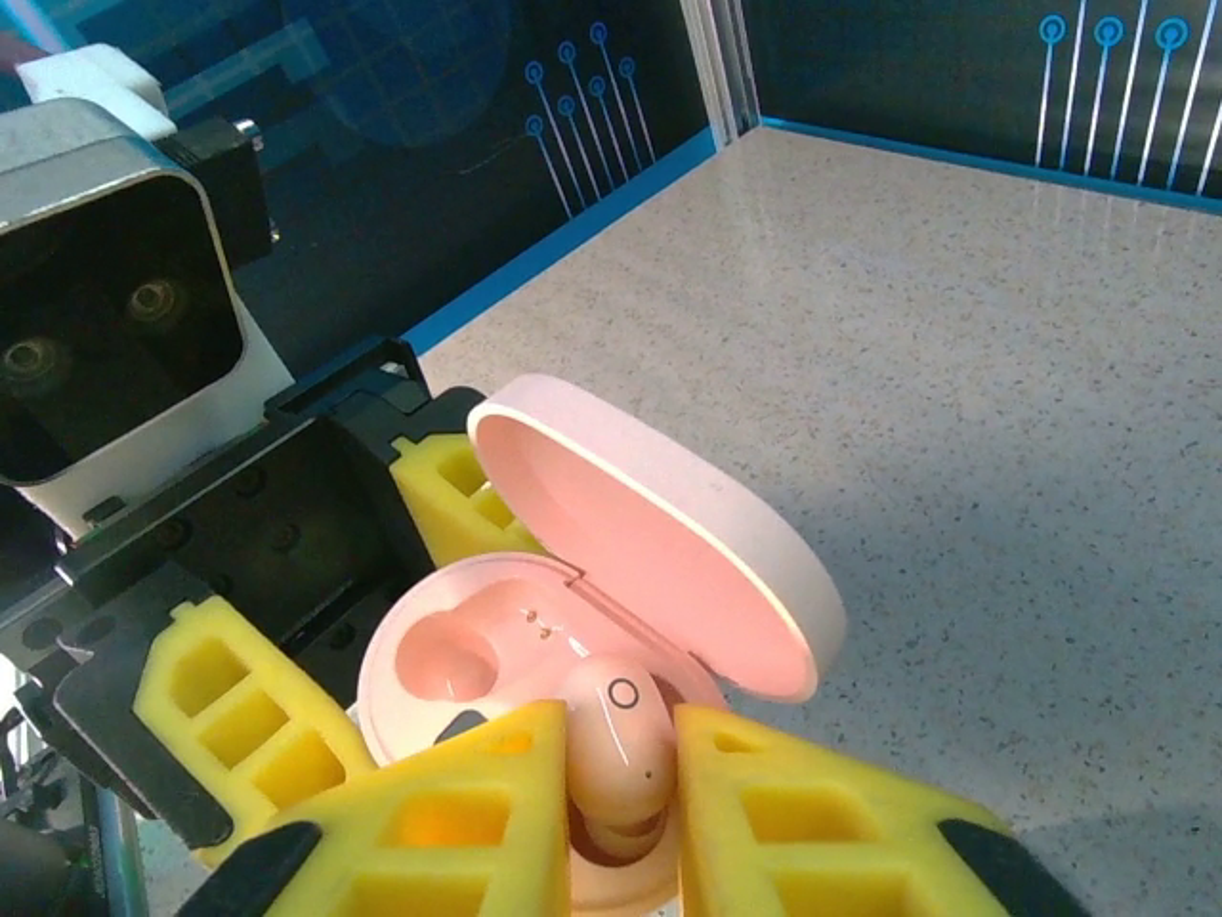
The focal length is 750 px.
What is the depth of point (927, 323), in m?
0.469
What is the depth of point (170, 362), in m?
0.118
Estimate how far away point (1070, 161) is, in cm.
54.2
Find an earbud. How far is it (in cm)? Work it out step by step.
Pixel: (621, 730)
Edges: (614, 658), (627, 860)
Size in the image = √((627 - 614)² + (860 - 658)²) = 202 px
Real size ≈ 2.5 cm
Distance = focal length · real size / size in the image = 750 · 2.5 / 202 = 9.3 cm
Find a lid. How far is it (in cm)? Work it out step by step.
Pixel: (718, 564)
Edges: (478, 406), (835, 652)
Size in the image = √((835 - 478)² + (652 - 406)²) = 434 px
Real size ≈ 5.5 cm
Distance = focal length · real size / size in the image = 750 · 5.5 / 434 = 9.5 cm
